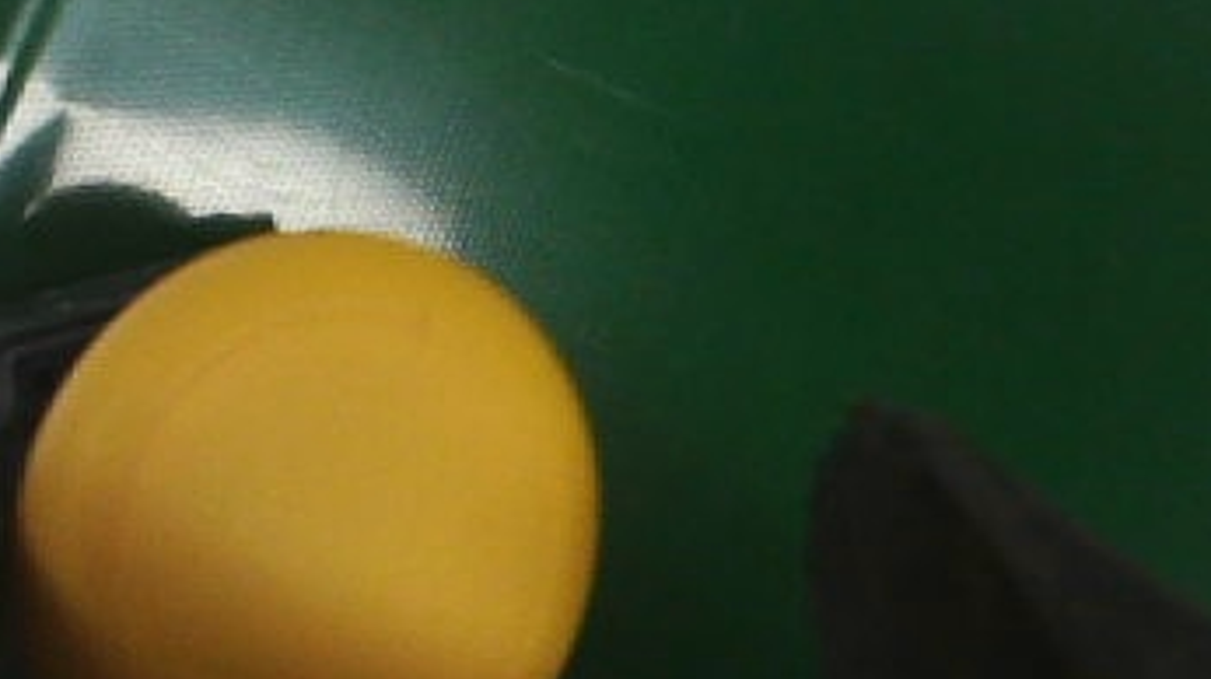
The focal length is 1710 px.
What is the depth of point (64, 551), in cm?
10.7
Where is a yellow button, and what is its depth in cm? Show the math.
Position in the image: (309, 523)
Edges: (22, 546), (593, 546)
Size in the image = 593 − 22 = 571 px
True size ≈ 3.7 cm
Distance from the camera = focal length × true size ÷ size in the image = 1710 × 3.7 ÷ 571 = 11.1 cm
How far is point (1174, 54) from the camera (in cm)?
21.6
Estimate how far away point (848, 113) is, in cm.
20.4
